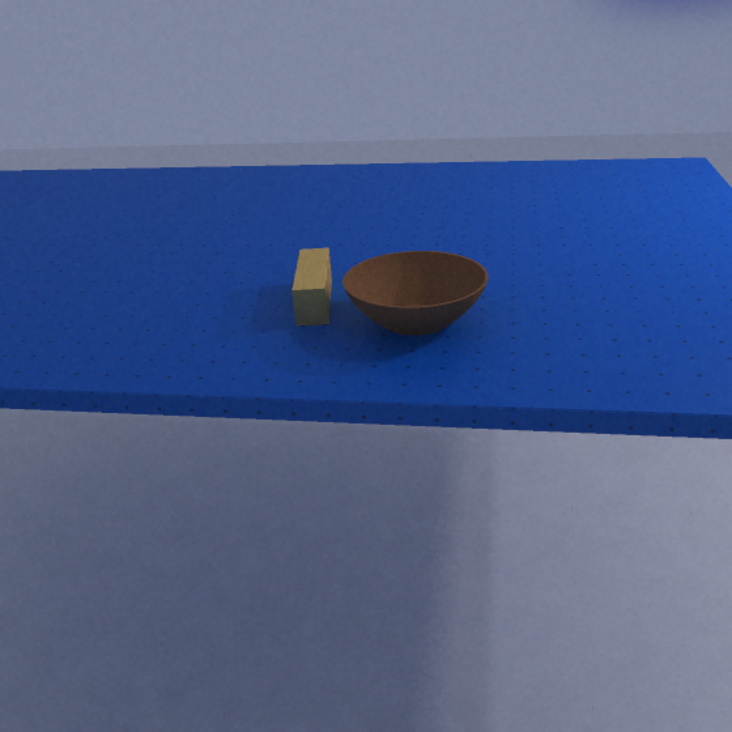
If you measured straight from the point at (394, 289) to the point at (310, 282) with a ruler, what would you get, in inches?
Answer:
4.8 inches
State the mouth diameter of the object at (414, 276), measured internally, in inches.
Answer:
7.0 inches
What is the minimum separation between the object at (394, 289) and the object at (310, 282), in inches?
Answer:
1.0 inches
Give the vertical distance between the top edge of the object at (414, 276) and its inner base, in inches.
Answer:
2.3 inches
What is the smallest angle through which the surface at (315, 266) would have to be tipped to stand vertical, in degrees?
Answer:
90°
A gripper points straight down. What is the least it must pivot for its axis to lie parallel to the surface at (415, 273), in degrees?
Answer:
38°
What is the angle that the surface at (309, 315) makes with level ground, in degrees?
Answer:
90°
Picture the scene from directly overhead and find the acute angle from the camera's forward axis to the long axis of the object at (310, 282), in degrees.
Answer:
2°
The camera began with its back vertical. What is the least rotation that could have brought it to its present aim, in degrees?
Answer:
29°
